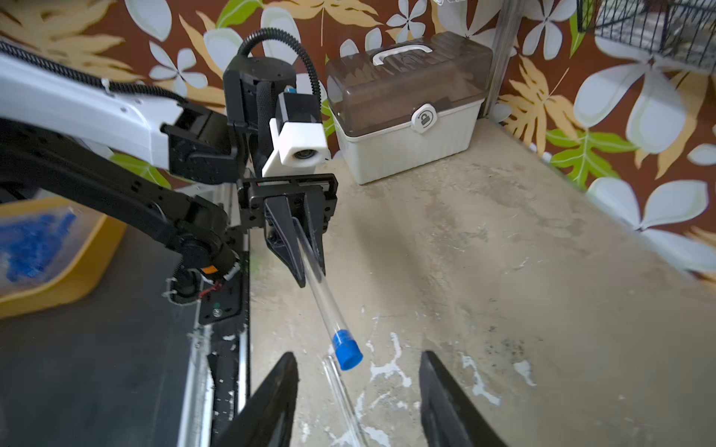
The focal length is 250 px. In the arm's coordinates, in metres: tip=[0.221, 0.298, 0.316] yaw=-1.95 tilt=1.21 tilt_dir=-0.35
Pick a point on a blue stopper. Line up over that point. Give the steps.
Blue stopper: at (349, 356)
Spot straight below the gripper: (371, 440)
Error right in the picture ≈ -0.010 m
Error up in the picture ≈ 0.022 m
Picture right, in the arm's axes = (cos(yaw), sin(yaw)) = (cos(-1.95), sin(-1.95)) = (-0.370, -0.929)
Picture up, in the arm's axes = (-sin(yaw), cos(yaw)) = (0.929, -0.370)
Move = error right × picture right + error up × picture up = -0.010 × (-0.370, -0.929) + 0.022 × (0.929, -0.370) = (0.024, 0.001) m
New position = tip + move = (0.221, 0.298) + (0.024, 0.001) = (0.245, 0.299) m
Distance to move = √(0.024² + 0.001²) = 0.024 m
Lined up before moving (within 0.02 m)? 0.024 ≥ 0.02, so no
